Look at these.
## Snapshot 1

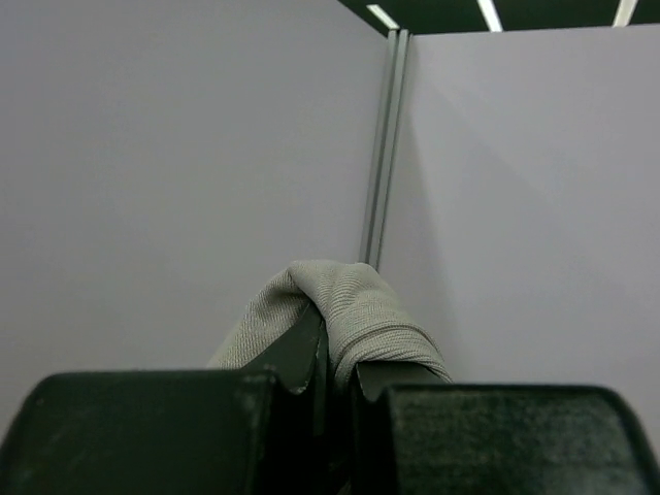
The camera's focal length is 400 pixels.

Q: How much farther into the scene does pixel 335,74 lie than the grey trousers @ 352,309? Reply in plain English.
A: 515 mm, approximately.
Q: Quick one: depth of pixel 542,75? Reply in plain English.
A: About 618 mm from the camera.
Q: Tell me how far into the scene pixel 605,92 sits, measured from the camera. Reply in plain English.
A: The depth is 579 mm.
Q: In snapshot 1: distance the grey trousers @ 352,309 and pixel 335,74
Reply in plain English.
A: About 589 mm.
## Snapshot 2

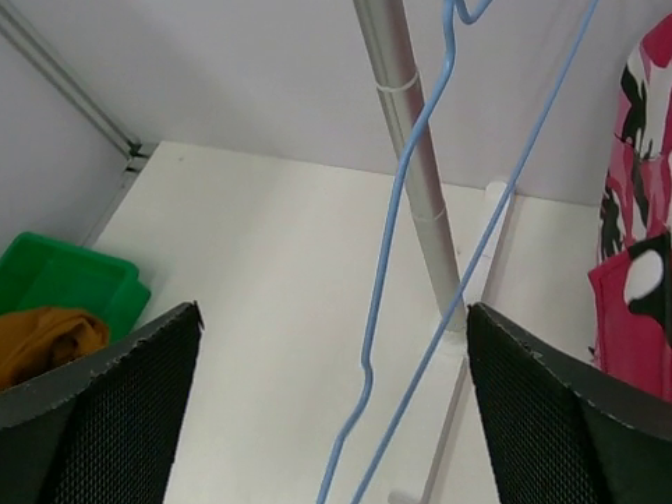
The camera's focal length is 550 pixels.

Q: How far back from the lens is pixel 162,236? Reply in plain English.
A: The camera is 783 mm from pixel 162,236.
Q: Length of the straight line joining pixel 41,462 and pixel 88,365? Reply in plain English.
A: It's about 30 mm.
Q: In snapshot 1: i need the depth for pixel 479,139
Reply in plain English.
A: Roughly 672 mm from the viewpoint.
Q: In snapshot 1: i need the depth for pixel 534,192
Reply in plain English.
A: It's 635 mm away.
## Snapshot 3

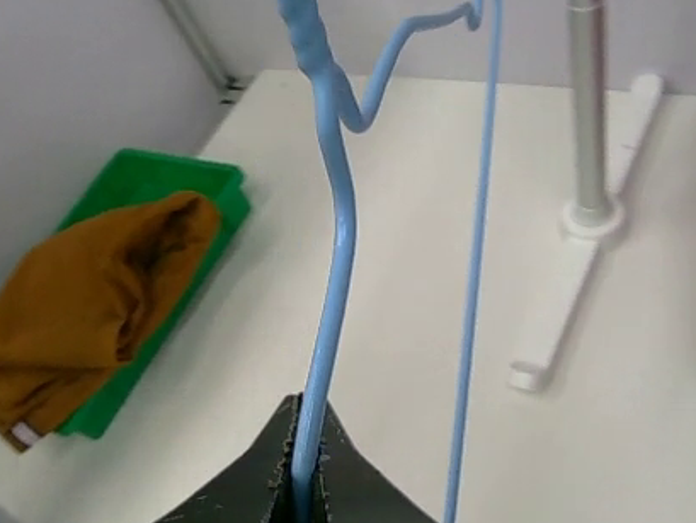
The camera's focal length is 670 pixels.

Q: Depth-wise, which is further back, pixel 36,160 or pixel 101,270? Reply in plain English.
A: Probably pixel 36,160.
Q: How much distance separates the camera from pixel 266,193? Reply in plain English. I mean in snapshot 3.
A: Estimated at 861 mm.
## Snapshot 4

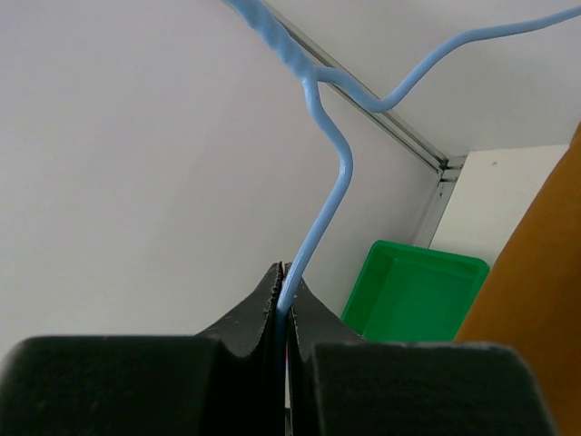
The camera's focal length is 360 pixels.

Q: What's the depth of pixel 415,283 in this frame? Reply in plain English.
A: 660 mm.
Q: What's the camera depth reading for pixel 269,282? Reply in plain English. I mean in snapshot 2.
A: Around 682 mm.
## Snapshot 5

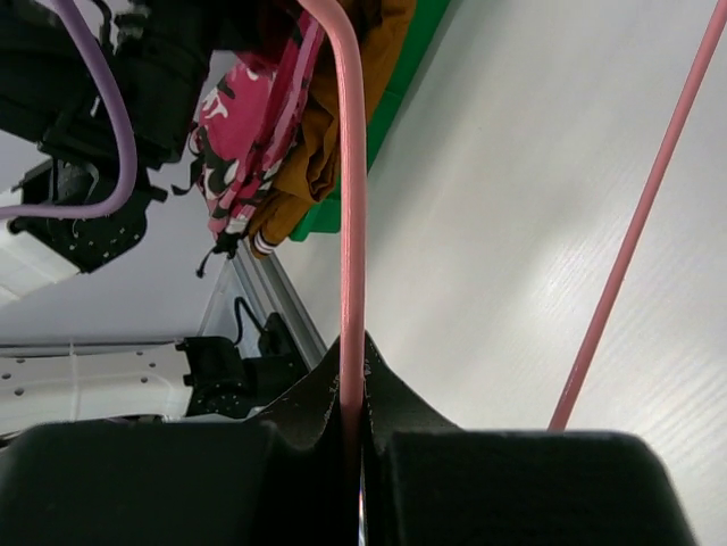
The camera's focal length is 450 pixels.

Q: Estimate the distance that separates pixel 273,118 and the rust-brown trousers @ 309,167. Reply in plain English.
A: About 51 mm, straight-line.
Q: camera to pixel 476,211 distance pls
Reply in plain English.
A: About 376 mm.
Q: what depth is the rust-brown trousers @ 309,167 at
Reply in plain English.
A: Close to 394 mm.
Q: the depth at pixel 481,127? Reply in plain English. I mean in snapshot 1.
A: Maybe 669 mm.
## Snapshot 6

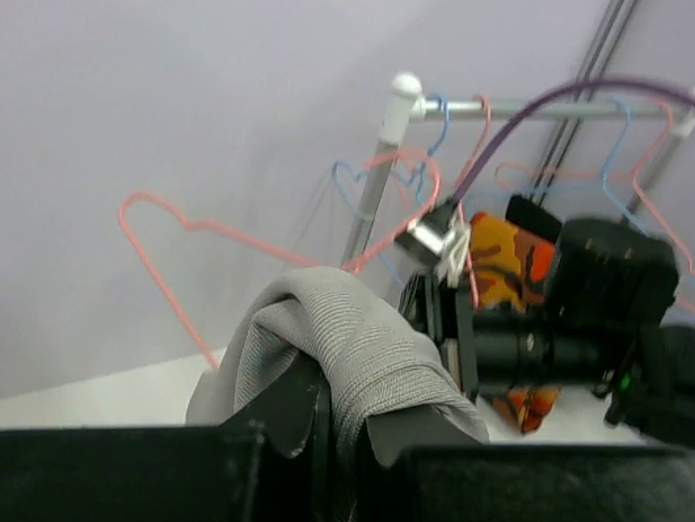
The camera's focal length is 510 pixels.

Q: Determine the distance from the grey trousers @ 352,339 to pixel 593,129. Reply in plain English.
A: approx 944 mm
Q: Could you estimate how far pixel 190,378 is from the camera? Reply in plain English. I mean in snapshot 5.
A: 478 mm or so.
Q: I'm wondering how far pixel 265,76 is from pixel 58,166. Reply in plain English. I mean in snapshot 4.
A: I get 343 mm.
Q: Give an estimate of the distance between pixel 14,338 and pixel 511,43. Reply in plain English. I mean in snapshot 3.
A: ~633 mm
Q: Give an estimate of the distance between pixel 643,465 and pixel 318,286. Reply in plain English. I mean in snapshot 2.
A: roughly 594 mm
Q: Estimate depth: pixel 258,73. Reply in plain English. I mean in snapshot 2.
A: I'd estimate 625 mm.
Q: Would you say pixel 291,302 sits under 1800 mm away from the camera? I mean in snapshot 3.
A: yes
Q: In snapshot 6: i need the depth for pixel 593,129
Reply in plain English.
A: The depth is 907 mm.
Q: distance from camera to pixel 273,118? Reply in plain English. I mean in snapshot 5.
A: Estimated at 370 mm.
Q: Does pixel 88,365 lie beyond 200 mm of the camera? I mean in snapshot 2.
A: no
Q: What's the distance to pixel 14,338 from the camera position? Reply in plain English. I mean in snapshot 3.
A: 696 mm or so.
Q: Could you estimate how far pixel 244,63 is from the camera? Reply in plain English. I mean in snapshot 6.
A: 593 mm or so.
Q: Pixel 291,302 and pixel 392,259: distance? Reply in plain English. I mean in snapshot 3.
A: I get 120 mm.
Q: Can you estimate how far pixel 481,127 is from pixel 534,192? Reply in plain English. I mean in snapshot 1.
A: That's roughly 139 mm.
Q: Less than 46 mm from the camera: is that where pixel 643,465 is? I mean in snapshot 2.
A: no
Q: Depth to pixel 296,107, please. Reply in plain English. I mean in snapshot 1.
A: Around 556 mm.
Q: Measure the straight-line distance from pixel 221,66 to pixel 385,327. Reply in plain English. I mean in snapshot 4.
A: 544 mm or so.
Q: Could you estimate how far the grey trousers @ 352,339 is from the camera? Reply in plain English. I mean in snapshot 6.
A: 104 mm.
